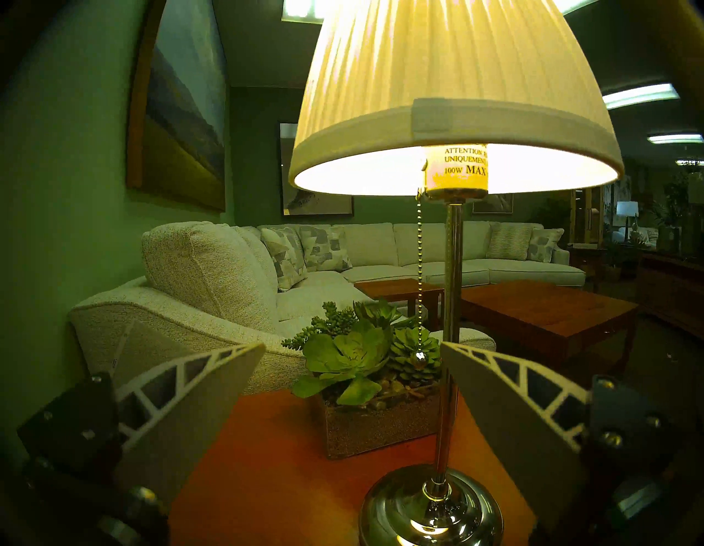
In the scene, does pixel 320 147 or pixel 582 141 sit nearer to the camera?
pixel 582 141

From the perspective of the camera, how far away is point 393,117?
0.092 meters

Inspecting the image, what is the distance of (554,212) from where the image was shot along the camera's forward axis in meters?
3.488

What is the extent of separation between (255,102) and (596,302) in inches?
132.66

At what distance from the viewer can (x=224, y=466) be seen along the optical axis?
0.321 metres

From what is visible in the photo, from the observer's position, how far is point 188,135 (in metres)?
1.097

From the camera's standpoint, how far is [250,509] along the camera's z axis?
25.9 cm

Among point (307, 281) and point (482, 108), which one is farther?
point (307, 281)

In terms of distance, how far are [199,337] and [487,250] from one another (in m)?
3.313

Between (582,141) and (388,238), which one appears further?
(388,238)

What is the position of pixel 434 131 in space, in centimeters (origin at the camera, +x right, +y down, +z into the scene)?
(2.8, -4.7, 8.5)

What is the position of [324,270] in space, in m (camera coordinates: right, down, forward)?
(-0.227, -0.014, 2.352)

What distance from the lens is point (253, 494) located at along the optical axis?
0.281 m

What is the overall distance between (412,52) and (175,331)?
0.549 meters

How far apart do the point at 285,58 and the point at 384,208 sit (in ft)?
5.787

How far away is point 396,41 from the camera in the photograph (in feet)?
0.313

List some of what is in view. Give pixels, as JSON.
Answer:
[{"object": "string", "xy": [420, 274]}]

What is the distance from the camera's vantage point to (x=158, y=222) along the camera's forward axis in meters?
0.903
